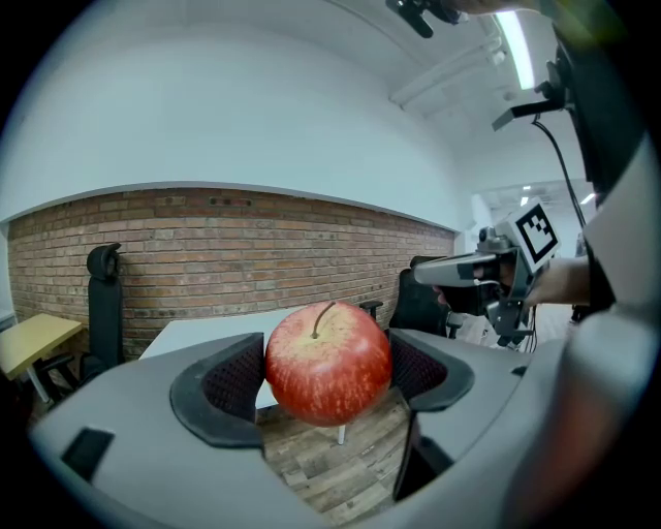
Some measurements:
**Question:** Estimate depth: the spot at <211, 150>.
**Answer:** From the look of it, the spot at <211, 150> is 20.1 inches from the camera.

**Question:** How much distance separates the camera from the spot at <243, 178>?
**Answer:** In this image, the depth of the spot at <243, 178> is roughly 23.9 inches.

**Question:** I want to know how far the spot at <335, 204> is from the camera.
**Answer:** The range from the camera to the spot at <335, 204> is 40.2 inches.

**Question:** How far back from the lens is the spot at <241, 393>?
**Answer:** Measured from the camera, the spot at <241, 393> is 2.6 inches away.

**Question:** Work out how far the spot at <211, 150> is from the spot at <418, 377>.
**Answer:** Between the spot at <211, 150> and the spot at <418, 377>, the distance is 36.9 inches.

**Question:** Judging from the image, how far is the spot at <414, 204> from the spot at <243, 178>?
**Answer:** A straight line from the spot at <414, 204> to the spot at <243, 178> would be 54.9 inches long.

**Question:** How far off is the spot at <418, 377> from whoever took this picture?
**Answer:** The distance from the camera to the spot at <418, 377> is 2.7 inches.

